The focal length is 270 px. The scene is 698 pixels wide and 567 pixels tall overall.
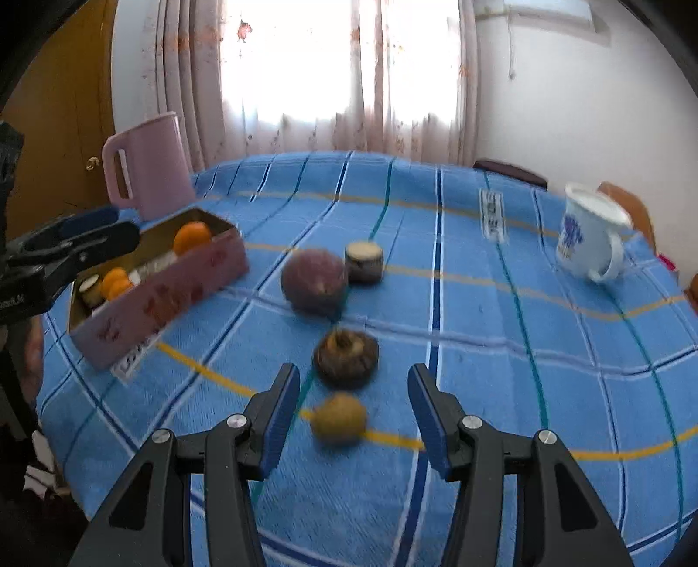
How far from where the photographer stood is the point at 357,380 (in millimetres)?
152

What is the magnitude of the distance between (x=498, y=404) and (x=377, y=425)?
7.5 cm

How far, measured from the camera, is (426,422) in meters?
0.084

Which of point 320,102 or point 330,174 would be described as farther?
point 320,102

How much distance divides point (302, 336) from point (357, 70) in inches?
57.23

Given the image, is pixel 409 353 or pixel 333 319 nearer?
pixel 409 353

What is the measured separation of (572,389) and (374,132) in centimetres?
155.8

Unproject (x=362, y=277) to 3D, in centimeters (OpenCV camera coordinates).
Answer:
(0.9, -2.0, 22.6)

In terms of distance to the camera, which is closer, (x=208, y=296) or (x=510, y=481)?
(x=510, y=481)

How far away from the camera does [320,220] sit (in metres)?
0.338

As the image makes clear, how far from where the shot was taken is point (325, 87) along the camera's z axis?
103.0cm

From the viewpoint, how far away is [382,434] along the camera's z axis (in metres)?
0.132

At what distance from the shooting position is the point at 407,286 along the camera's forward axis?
0.753 feet

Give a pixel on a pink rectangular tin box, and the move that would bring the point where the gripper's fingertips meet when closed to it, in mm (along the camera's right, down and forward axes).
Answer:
(166, 297), offset (-163, -39, 64)

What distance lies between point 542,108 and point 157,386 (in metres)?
2.642

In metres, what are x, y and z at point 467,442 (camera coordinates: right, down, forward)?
(0.035, 0.043, 0.068)

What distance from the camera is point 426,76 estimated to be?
52.77 inches

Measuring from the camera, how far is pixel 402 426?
13.5 cm
